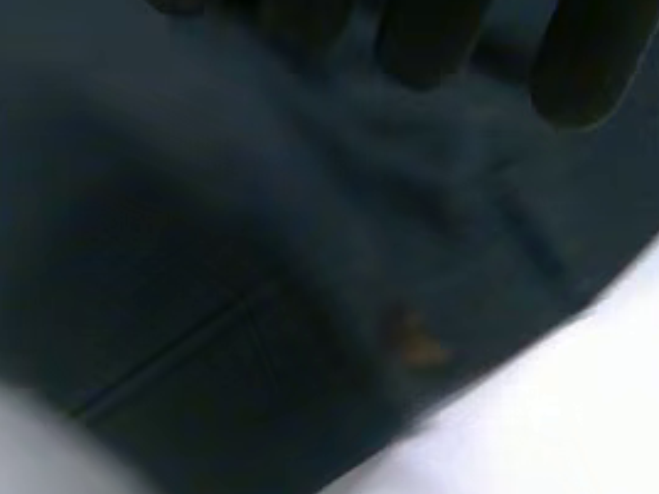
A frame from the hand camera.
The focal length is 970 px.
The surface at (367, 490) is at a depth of 25 centimeters.
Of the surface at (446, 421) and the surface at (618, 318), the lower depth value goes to the surface at (446, 421).
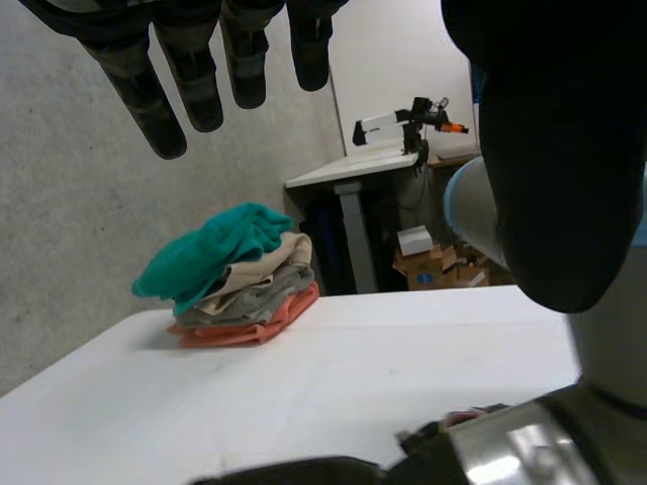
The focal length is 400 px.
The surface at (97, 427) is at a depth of 51 centimeters.
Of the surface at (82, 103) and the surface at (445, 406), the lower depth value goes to the surface at (445, 406).
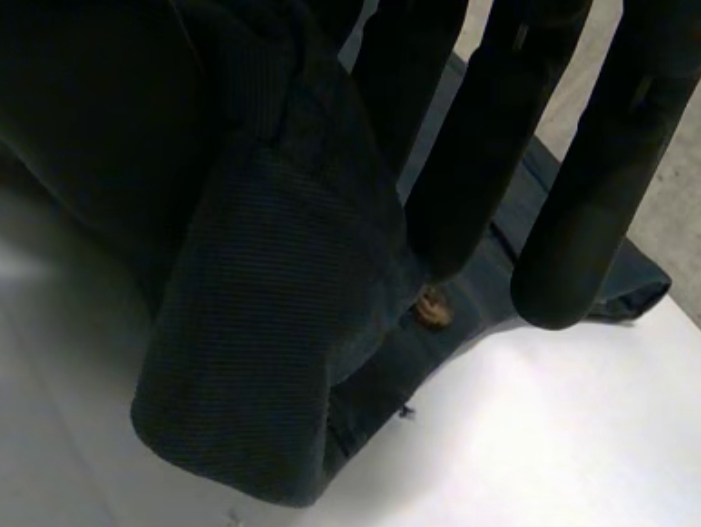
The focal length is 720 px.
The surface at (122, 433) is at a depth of 13 centimeters.
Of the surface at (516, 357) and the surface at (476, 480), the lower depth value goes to the surface at (476, 480).
